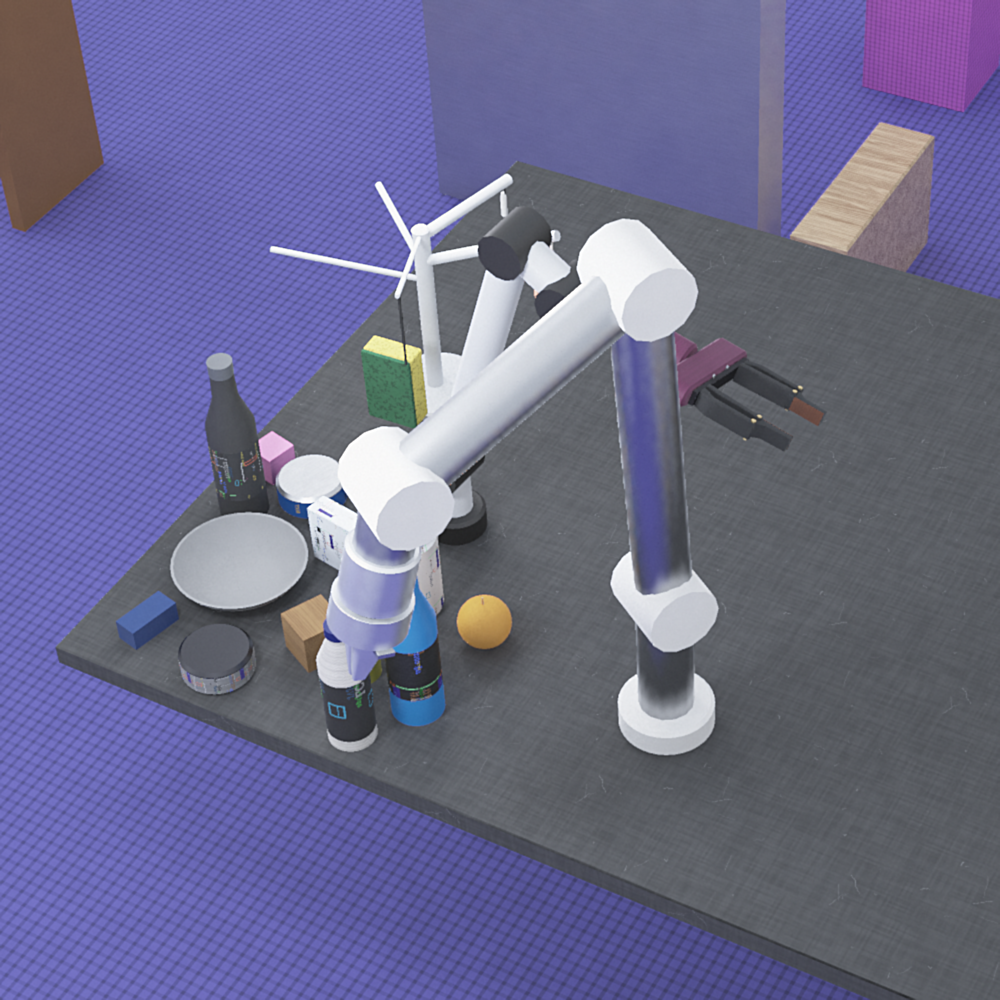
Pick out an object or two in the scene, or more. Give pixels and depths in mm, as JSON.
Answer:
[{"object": "bottle", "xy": [345, 698], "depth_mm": 2686}, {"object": "bowl", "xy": [239, 561], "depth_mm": 2969}]

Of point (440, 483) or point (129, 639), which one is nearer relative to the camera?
point (440, 483)

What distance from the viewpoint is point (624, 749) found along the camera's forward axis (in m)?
2.722

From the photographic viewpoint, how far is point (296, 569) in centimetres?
293.1

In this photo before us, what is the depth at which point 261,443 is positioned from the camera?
3.070 m

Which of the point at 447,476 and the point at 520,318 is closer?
the point at 447,476

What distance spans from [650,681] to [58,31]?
2.363 m

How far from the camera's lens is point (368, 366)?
301.3 centimetres

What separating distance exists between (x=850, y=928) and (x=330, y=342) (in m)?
2.075

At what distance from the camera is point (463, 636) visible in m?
2.826

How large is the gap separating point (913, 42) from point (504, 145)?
830 mm

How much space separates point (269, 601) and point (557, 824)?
1.497 feet

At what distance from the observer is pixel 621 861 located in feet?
8.559

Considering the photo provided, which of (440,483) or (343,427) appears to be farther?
(343,427)

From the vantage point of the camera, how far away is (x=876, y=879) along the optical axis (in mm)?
2572

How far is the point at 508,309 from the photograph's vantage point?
2.687 metres

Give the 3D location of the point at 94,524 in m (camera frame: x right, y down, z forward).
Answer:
(-0.655, 0.040, 4.060)

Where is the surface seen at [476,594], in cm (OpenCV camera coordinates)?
(-2.7, 11.0, 291.1)
